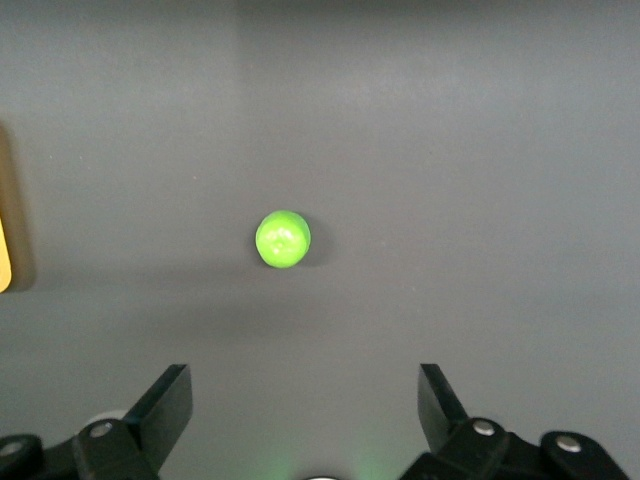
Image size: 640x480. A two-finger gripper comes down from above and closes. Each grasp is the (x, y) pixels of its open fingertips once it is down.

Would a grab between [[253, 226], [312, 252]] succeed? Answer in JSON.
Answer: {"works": true}

